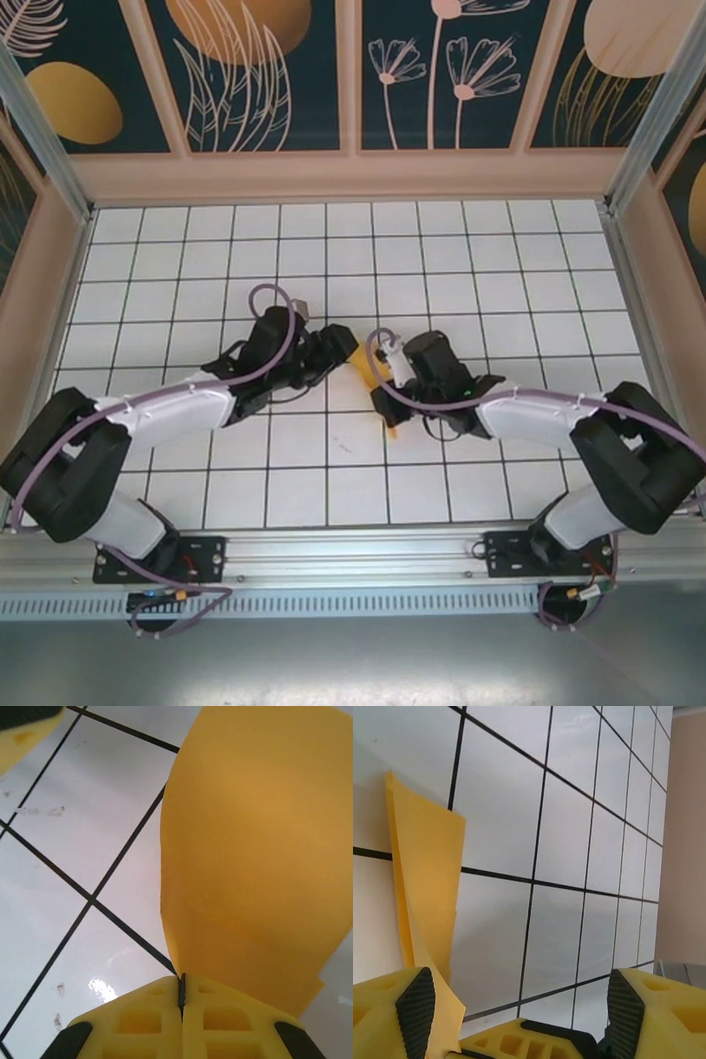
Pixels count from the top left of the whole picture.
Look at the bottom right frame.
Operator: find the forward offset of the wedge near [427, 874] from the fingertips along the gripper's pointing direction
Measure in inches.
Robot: I'd say 4.2 in.
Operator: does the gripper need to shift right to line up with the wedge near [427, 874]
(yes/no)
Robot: No
